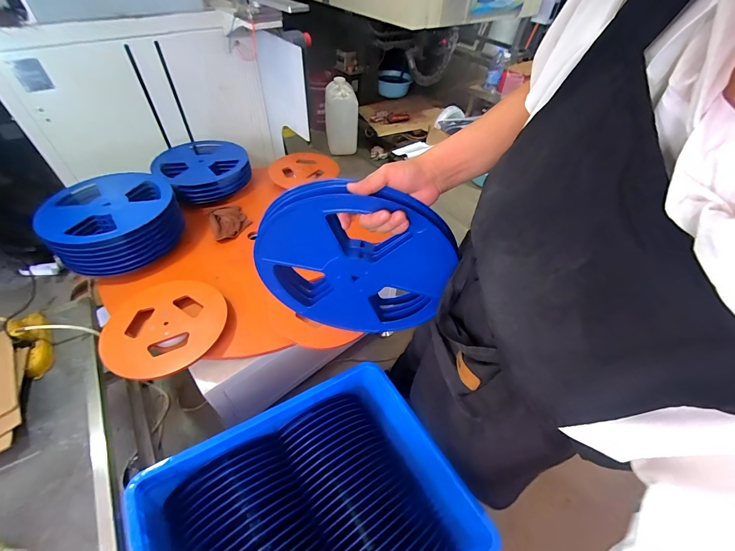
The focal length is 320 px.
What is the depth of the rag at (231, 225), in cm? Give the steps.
Edges: (212, 231), (249, 219)
Real size ≈ 13.0 cm
Apparent size = √((249 - 212)² + (231 - 219)²) = 39 px
Depth = focal length · real size / apparent size = 320 · 13.0 / 39 = 106.7 cm
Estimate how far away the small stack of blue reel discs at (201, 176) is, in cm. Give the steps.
Edges: (152, 173), (244, 149)
Real size ≈ 35.3 cm
Apparent size = √((244 - 152)² + (173 - 149)²) = 95 px
Depth = focal length · real size / apparent size = 320 · 35.3 / 95 = 118.9 cm
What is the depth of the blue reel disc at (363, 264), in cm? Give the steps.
Edges: (253, 255), (458, 255)
Real size ≈ 33.7 cm
Apparent size = 458 - 253 = 205 px
Depth = focal length · real size / apparent size = 320 · 33.7 / 205 = 52.6 cm
